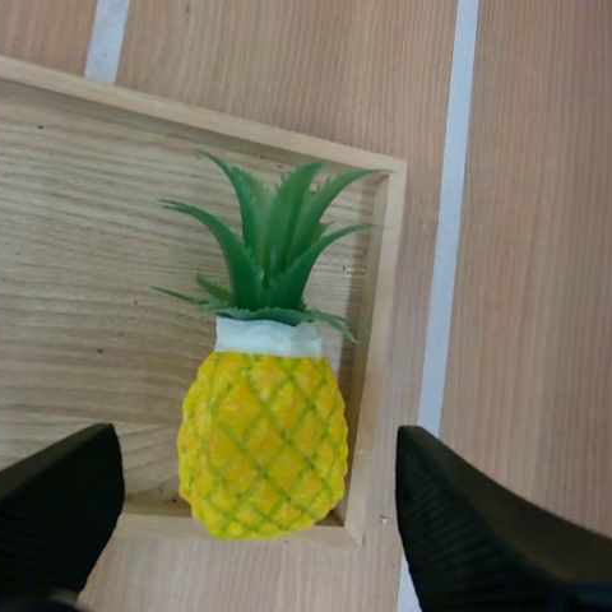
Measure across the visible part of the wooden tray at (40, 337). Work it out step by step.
Real size ≈ 15.8 cm
Opposite edges: (122, 533), (155, 99)
Apparent size = √((155 - 122)² + (533 - 99)²) = 435 px
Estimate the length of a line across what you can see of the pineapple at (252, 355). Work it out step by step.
Real size ≈ 11.2 cm
Opposite edges: (235, 539), (268, 189)
Apparent size = √((268 - 235)² + (539 - 189)²) = 352 px
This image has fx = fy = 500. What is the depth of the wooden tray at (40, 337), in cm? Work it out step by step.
Distance from the camera = focal length × real size / apparent size = 500 × 15.8 / 435 = 18.2 cm
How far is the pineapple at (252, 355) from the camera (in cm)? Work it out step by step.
Distance from the camera = focal length × real size / apparent size = 500 × 11.2 / 352 = 15.9 cm
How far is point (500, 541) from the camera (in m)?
0.07
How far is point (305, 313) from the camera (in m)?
0.16
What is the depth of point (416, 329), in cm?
23.2
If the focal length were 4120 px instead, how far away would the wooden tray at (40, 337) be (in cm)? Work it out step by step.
Distance from the camera = focal length × real size / apparent size = 4120 × 15.8 / 435 = 149.6 cm
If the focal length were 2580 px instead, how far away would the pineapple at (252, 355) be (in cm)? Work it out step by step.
Distance from the camera = focal length × real size / apparent size = 2580 × 11.2 / 352 = 82.1 cm
